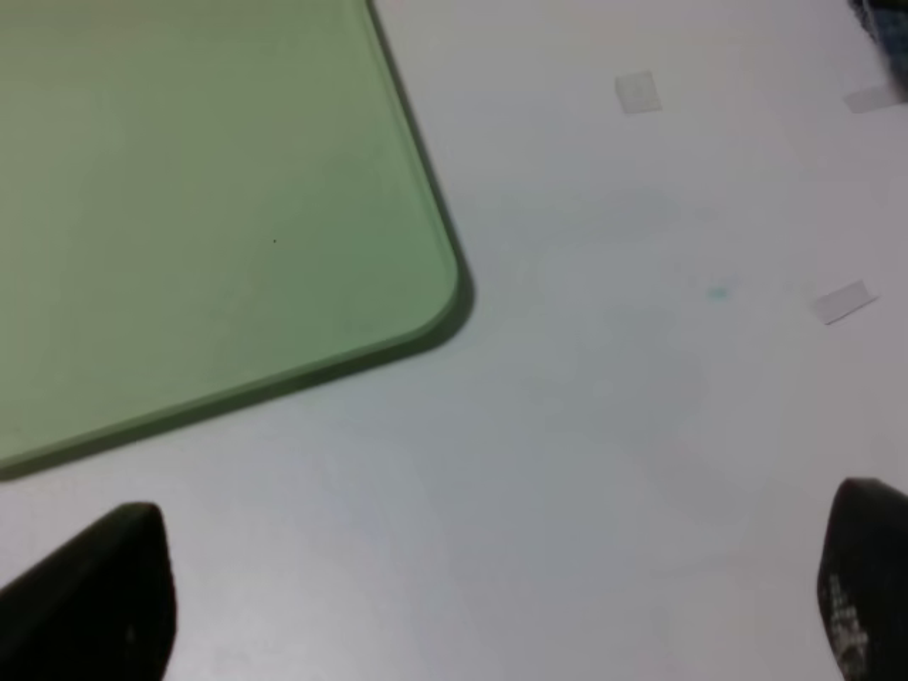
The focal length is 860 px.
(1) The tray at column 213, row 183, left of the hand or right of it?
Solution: left
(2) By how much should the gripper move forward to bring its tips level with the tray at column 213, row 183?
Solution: around 27.3 cm
